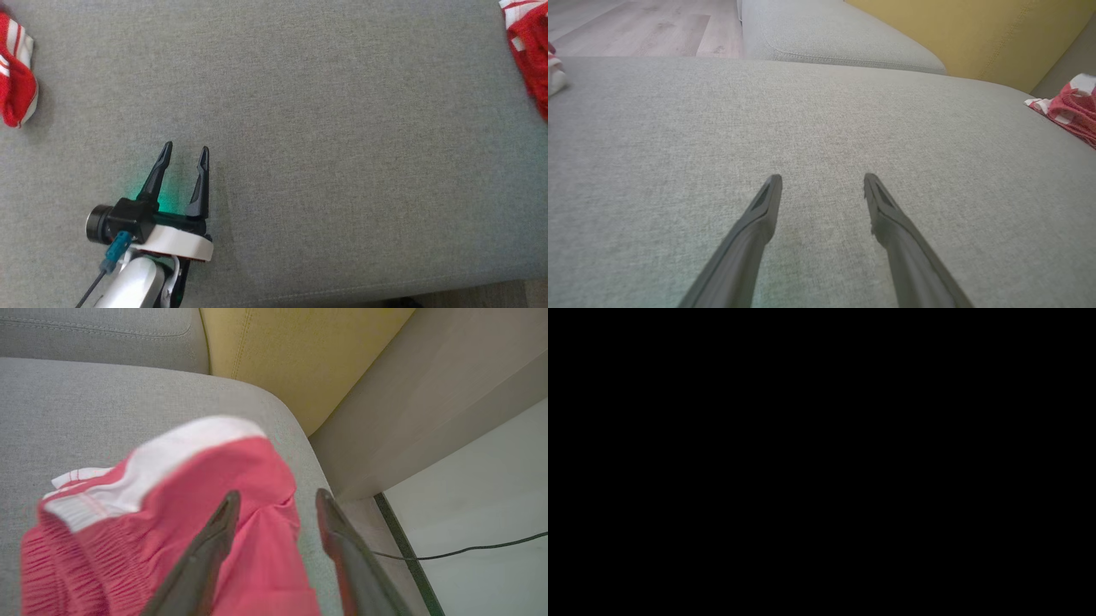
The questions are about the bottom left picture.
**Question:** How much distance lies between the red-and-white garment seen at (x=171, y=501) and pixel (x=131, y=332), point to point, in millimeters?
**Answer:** approximately 317 mm

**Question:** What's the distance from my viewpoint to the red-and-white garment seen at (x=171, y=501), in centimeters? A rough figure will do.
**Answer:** approximately 15 cm

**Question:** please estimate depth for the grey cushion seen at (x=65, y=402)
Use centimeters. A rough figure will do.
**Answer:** approximately 18 cm

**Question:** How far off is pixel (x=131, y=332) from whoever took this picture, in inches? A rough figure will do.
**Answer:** approximately 12 in

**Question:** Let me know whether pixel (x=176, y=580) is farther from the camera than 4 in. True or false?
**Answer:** false

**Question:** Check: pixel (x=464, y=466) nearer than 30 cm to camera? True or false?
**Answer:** false

